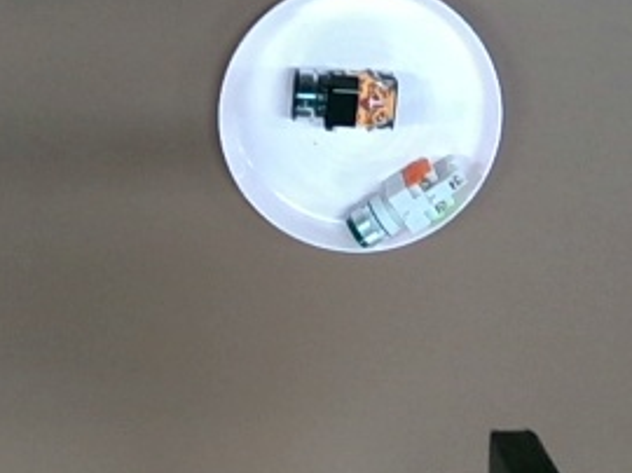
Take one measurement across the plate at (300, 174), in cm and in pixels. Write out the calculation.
Physical size ~ 18.7 cm
Opposite edges: (218, 115), (502, 115)
Size in pixels = 502 - 218 = 284 px
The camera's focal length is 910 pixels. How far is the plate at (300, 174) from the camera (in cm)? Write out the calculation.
Distance = focal length * physical size / size in pixels = 910 * 18.7 / 284 = 59.9 cm
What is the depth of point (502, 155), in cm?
61.3
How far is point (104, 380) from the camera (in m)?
0.664
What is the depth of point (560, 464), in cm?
66.9
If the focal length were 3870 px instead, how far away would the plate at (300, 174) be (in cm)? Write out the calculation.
Distance = focal length * physical size / size in pixels = 3870 * 18.7 / 284 = 254.8 cm
